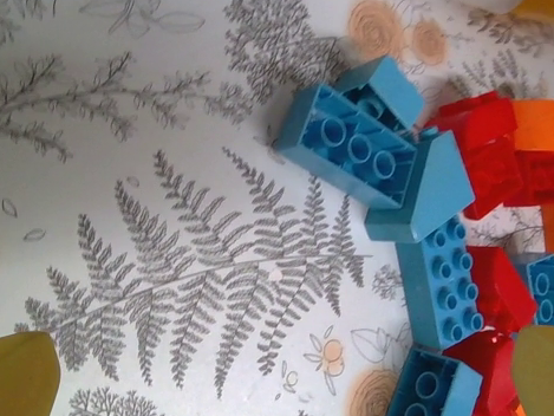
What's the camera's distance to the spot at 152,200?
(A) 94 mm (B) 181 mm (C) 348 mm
B
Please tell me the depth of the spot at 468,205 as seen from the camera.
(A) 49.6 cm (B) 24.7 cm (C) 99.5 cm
B
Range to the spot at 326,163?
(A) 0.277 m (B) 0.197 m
B
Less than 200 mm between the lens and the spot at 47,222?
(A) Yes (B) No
A
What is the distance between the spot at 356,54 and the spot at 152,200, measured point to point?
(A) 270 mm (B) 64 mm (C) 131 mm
C
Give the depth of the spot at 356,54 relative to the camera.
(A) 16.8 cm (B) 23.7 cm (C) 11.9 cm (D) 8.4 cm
B
